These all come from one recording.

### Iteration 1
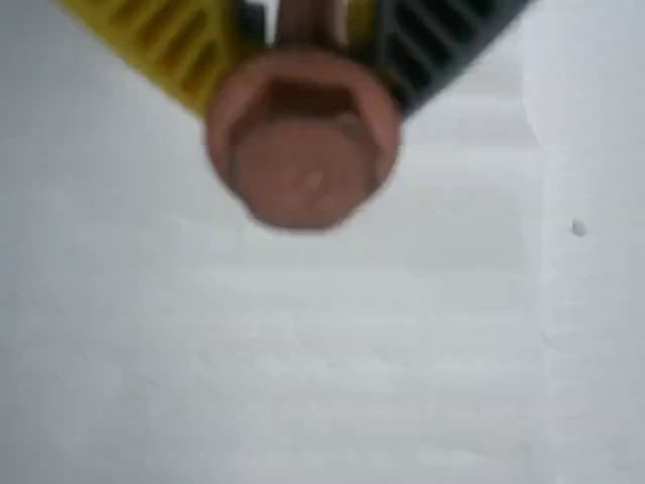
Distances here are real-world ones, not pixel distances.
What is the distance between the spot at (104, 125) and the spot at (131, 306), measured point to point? 11.2 cm

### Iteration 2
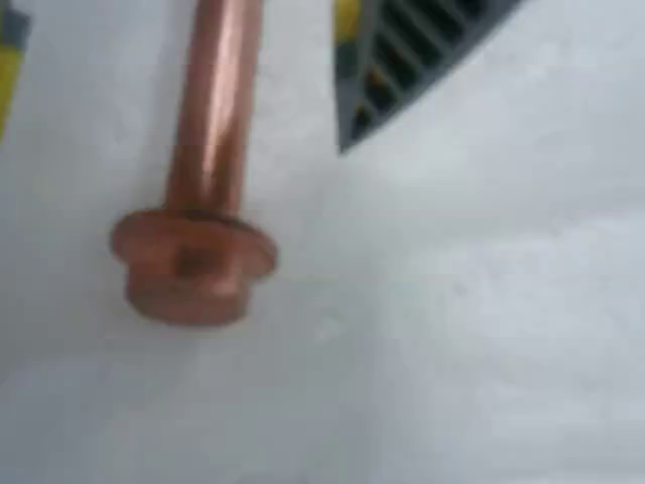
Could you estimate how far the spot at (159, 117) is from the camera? 13.5 cm
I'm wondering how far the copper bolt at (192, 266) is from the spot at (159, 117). 5.1 cm
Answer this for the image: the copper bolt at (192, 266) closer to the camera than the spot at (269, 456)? Yes
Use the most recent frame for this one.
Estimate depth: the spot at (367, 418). 15.7 cm
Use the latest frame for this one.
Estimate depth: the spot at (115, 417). 16.3 cm

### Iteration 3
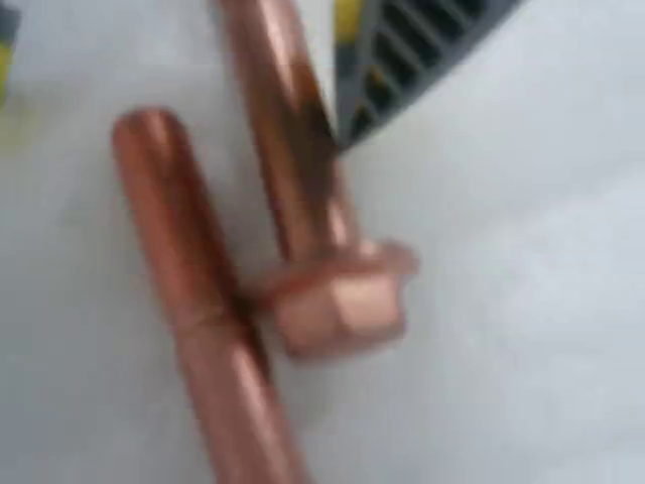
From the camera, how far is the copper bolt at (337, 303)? 10.1 cm
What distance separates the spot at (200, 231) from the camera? 12.1 cm

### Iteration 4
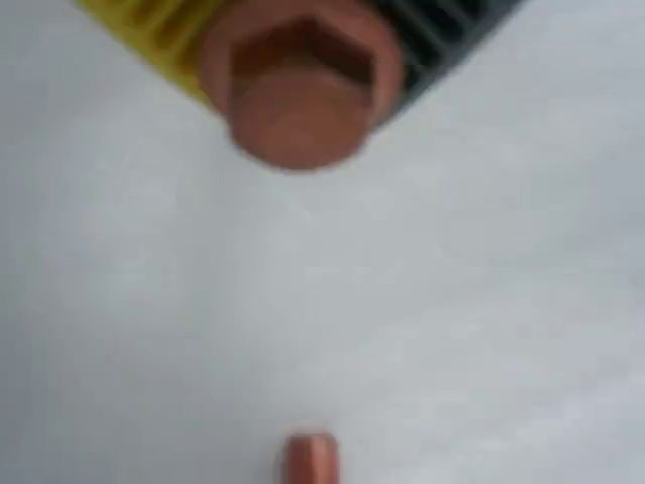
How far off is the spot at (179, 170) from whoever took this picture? 18.8 cm
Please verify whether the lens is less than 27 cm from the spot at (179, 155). Yes

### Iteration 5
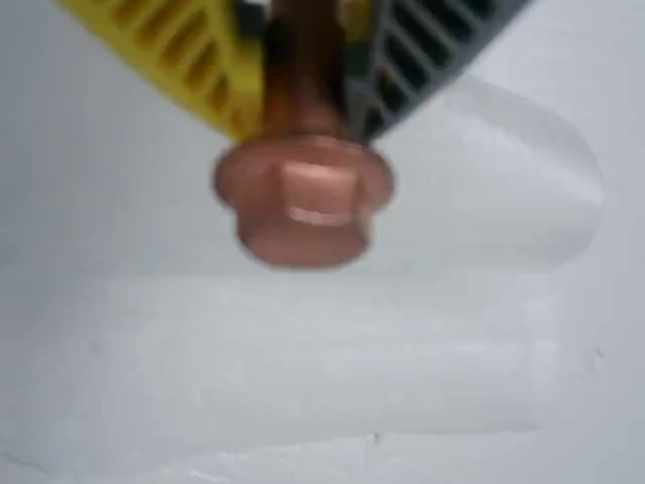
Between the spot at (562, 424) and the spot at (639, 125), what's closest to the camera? The spot at (562, 424)
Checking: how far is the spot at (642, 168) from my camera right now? 25.8 cm
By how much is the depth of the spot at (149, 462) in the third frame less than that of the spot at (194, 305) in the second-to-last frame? 4.3 cm

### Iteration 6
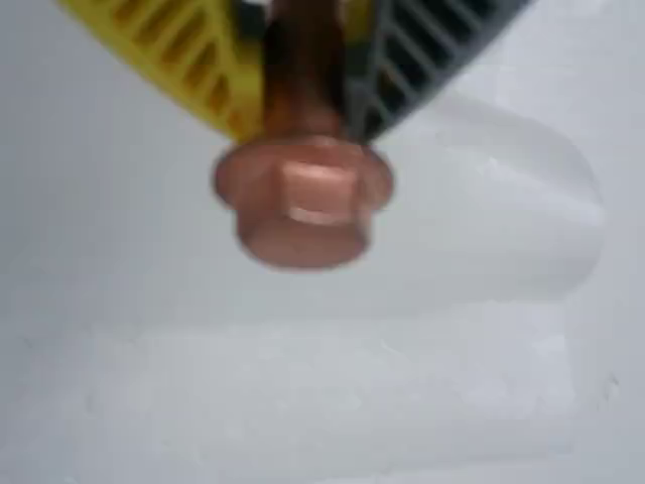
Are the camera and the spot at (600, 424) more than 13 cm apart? Yes
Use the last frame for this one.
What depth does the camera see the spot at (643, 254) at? 23.8 cm
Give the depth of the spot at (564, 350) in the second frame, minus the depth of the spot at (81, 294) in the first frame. -14.4 cm
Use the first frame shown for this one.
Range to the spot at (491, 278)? 26.5 cm
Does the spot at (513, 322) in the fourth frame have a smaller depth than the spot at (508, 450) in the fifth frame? Yes
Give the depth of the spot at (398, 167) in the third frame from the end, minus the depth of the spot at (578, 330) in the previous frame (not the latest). -6.6 cm
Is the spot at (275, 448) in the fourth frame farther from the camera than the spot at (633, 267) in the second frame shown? Yes
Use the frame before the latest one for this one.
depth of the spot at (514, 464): 22.4 cm
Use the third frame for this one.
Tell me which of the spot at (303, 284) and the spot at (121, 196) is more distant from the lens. The spot at (121, 196)
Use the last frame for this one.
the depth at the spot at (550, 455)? 21.8 cm
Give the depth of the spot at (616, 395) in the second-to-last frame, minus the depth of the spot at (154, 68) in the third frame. 9.6 cm
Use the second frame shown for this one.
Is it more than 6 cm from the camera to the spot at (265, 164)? Yes
